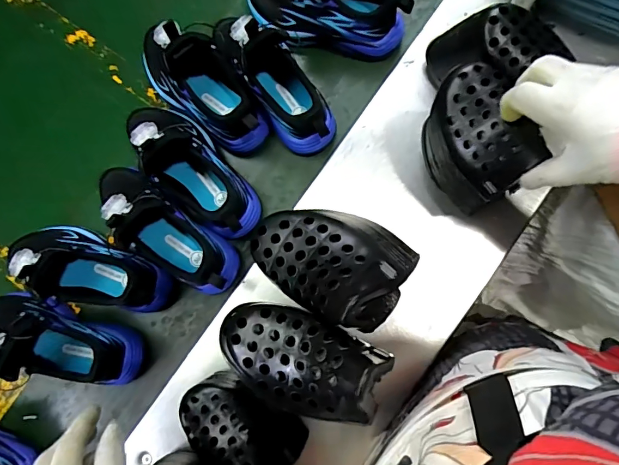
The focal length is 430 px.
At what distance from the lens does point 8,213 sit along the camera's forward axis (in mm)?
602

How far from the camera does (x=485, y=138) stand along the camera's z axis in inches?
15.23

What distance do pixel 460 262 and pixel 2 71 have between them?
0.711 m

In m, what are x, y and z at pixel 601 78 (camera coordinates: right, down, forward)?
(0.202, -0.107, 0.295)

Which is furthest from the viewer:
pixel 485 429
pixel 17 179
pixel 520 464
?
pixel 17 179

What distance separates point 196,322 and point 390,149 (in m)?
0.330

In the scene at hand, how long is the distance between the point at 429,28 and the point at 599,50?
0.215 m

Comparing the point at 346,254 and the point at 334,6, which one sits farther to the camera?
the point at 334,6

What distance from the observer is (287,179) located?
1.825 ft

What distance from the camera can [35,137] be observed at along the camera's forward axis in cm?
62.2

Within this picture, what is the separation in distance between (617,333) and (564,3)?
50.2 cm

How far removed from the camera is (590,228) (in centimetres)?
66.5

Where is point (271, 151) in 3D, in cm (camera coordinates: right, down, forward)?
(-5.0, -10.7, 56.8)

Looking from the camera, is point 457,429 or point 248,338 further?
point 248,338

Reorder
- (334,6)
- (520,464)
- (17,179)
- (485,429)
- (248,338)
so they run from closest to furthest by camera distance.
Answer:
(520,464) < (485,429) < (248,338) < (334,6) < (17,179)

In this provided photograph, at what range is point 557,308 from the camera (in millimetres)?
793

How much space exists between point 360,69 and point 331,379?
0.423 m

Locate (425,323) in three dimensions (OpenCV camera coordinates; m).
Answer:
(0.136, 0.106, 0.498)

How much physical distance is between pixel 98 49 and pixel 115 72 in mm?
46

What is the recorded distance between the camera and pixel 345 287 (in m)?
0.332

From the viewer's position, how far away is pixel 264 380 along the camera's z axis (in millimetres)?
357

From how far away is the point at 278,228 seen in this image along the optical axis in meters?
0.385

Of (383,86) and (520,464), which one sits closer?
(520,464)
